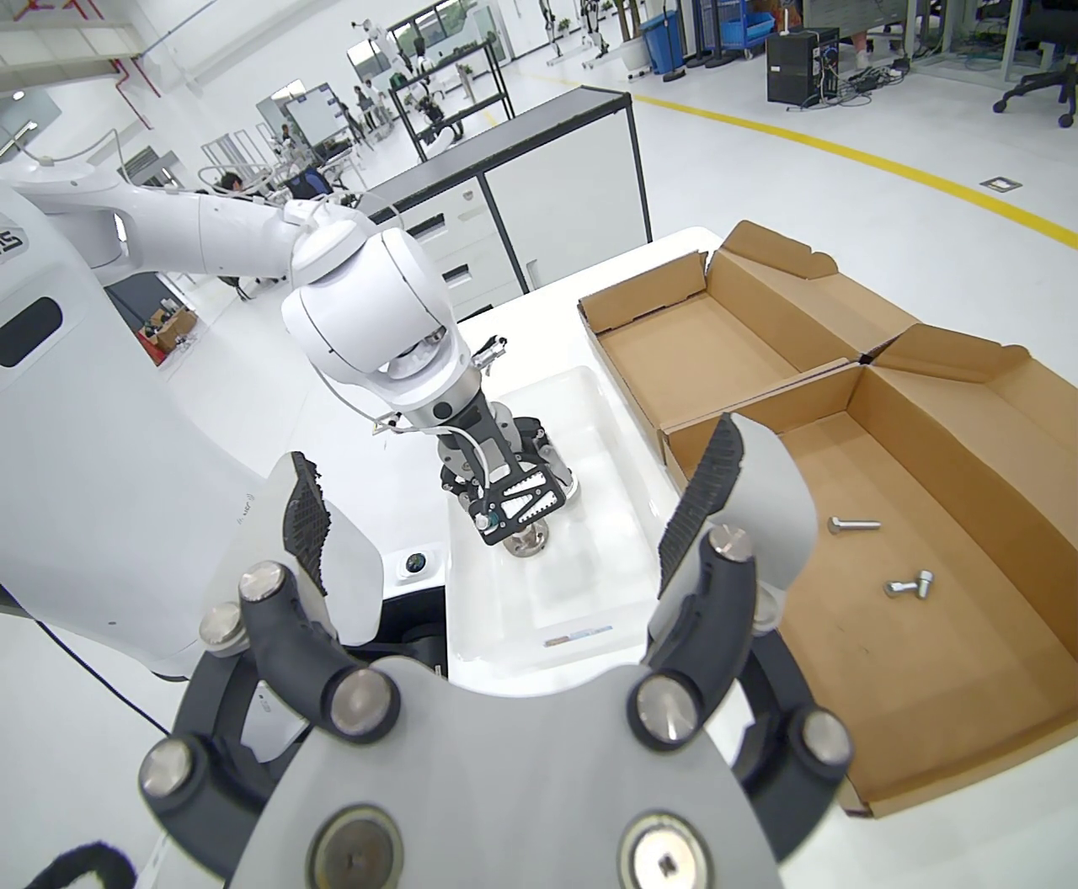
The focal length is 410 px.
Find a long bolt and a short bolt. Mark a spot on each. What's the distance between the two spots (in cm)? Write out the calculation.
Long bolt: at (853, 525), depth ≈ 35.1 cm
Short bolt: at (907, 586), depth ≈ 30.5 cm
Difference in the image plane ≈ 4.2 cm
Depth difference = 35.1 - 30.5 = 4.6 cm
Total distance = sqrt(difference in the image plane^2 + depth difference^2) = sqrt(4.2^2 + 4.6^2) = 6.2 cm
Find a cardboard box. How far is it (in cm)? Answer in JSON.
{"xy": [927, 673], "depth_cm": 26.9}
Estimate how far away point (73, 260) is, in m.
0.299
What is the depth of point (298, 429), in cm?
235.0
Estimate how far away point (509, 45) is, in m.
5.107
